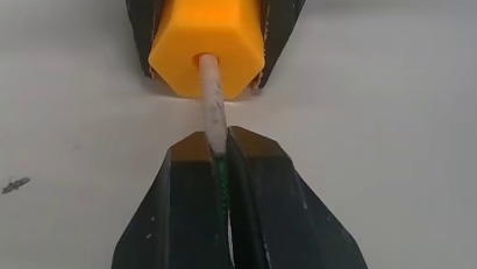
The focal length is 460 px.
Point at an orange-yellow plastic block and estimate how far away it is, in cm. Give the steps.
Pixel: (212, 7)
Edge pixels: (158, 30), (260, 30)
Apparent size = 260 - 158 = 102 px
True size ≈ 2.8 cm
Distance from the camera = focal length · true size / apparent size = 460 · 2.8 / 102 = 12.6 cm
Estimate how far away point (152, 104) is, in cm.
13.0
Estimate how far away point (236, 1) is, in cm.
12.3
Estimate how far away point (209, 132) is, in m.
0.095
